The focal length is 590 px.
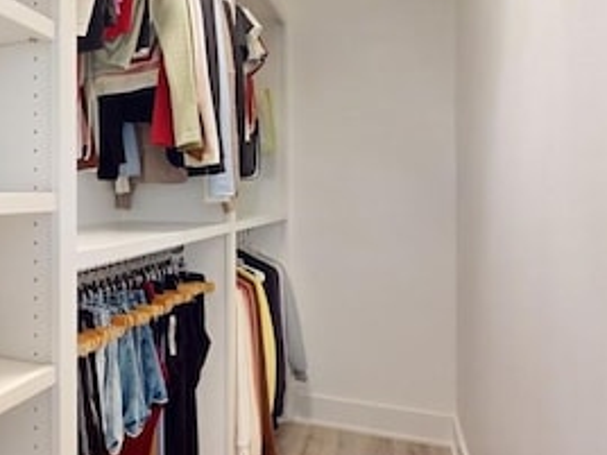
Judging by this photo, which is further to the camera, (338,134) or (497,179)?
(338,134)

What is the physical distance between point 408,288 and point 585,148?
6.74 feet

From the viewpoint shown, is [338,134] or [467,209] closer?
[467,209]

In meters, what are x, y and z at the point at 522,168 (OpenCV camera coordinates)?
(0.48, -0.14, 1.56)

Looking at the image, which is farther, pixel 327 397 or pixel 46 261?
pixel 327 397

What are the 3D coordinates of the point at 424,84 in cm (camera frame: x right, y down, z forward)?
(53, -68, 299)

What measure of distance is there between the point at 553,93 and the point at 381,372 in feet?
6.80

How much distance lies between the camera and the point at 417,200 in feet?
9.97

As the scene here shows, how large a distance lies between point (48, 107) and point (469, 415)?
210 centimetres

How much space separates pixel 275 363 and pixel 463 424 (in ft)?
2.65

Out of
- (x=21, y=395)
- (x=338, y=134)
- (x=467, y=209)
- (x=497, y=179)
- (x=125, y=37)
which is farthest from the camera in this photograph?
(x=338, y=134)

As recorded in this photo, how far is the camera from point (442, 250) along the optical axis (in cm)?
305

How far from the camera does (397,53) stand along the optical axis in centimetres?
300

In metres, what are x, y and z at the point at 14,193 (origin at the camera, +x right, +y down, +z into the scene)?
(-0.44, -0.05, 0.83)

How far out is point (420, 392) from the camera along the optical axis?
3.09m

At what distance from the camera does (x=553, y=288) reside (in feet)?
4.16

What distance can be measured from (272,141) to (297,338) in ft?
3.14

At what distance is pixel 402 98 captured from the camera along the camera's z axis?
3011mm

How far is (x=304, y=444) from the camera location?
9.45 feet

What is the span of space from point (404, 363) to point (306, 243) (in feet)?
2.36

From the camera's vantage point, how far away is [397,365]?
3098 millimetres

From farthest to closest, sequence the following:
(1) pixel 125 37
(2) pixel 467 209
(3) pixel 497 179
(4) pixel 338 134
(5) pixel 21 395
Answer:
(4) pixel 338 134, (2) pixel 467 209, (3) pixel 497 179, (1) pixel 125 37, (5) pixel 21 395

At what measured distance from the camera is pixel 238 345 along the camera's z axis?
7.03 feet
